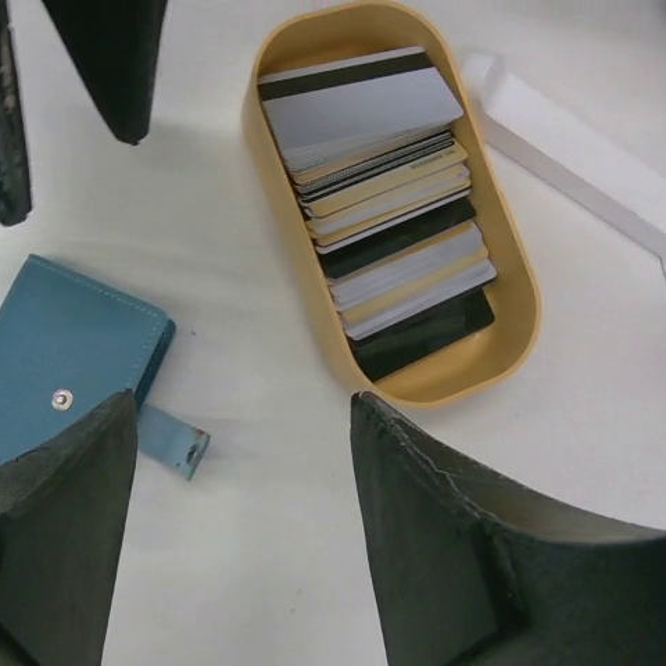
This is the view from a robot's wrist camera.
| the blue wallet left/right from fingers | 7.4 centimeters left |
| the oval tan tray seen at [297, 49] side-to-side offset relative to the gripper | 2.5 centimeters right |
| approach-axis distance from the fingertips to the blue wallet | 8.5 centimeters |
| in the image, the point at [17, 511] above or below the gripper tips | below |
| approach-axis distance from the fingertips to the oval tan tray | 20.6 centimeters |
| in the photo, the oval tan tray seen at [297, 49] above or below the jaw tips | above |
